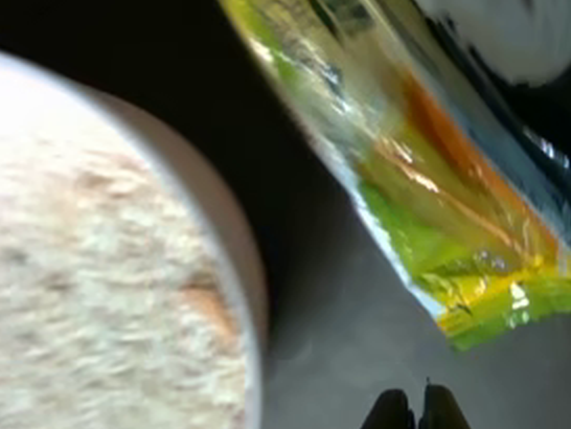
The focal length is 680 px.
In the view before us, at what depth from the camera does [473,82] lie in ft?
0.445

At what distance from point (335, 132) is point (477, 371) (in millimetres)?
69

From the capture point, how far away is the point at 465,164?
0.142m

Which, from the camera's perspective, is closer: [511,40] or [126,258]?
[511,40]

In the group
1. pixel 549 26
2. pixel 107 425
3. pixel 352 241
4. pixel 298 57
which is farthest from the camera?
pixel 107 425

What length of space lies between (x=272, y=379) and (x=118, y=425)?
42 mm

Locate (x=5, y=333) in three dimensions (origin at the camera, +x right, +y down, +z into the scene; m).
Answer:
(-0.069, 0.030, 0.186)

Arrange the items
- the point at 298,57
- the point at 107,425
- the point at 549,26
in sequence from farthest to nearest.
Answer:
the point at 107,425 > the point at 298,57 > the point at 549,26

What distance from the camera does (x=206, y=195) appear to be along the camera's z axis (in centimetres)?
15.7

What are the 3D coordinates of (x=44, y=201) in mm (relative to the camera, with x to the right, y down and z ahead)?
(-56, -3, 173)

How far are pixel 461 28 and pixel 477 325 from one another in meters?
0.074

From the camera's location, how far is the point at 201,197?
0.505 feet

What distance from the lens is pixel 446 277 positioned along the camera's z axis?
0.499ft

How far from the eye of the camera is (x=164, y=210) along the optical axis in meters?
0.165

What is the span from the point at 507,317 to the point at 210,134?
82 mm

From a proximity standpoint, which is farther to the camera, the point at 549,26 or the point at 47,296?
the point at 47,296

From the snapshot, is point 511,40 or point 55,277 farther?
point 55,277

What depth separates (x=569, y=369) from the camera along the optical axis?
15.6 cm

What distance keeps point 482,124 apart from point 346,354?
0.067 m

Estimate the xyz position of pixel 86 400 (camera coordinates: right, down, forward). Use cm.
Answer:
(-4.9, 4.7, 18.4)

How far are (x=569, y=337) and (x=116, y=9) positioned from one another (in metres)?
0.131

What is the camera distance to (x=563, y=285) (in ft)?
0.487

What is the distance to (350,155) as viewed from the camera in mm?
144
